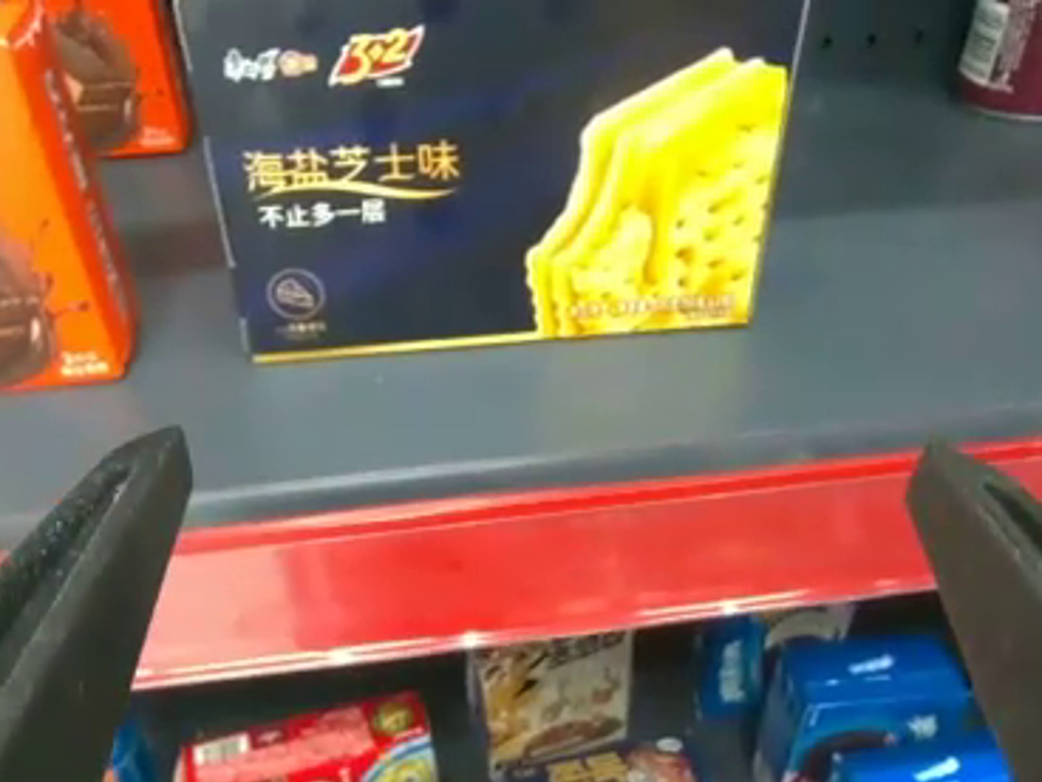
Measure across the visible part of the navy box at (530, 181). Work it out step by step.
Real span ~ 16.0 cm
Opposite edges: (210, 181), (774, 181)
Span in pixels = 774 - 210 = 564 px
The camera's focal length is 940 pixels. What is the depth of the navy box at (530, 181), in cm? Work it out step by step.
Distance from the camera = focal length * real span / span in pixels = 940 * 16.0 / 564 = 26.7 cm
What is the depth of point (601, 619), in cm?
25.9
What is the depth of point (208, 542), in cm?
23.9
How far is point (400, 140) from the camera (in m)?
0.251
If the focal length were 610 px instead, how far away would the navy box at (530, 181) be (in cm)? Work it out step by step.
Distance from the camera = focal length * real span / span in pixels = 610 * 16.0 / 564 = 17.3 cm
